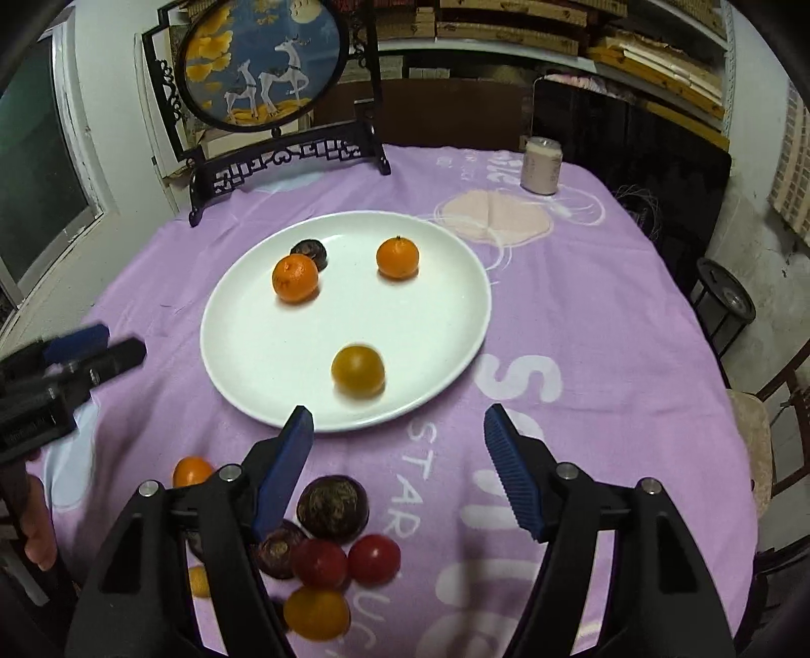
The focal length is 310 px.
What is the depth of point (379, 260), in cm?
28.9
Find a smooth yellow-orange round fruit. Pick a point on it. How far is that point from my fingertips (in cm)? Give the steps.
Where the fingertips would meet: at (403, 416), depth ≈ 12.9 cm
Smooth yellow-orange round fruit: at (358, 373), depth ≈ 19.7 cm
Forward = object depth - fingertip depth = 19.7 - 12.9 = 6.8 cm
Right of the fingertips ≈ -2.8 cm
Down from the fingertips ≈ -0.9 cm
Distance = √(forward² + right² + down²) = √(6.8² + (-2.8)² + (-0.9)²) = 7.4 cm
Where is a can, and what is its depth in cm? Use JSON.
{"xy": [544, 154], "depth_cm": 39.0}
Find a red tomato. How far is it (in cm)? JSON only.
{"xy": [375, 558], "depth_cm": 13.1}
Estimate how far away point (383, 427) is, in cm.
20.9
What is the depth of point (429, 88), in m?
0.891
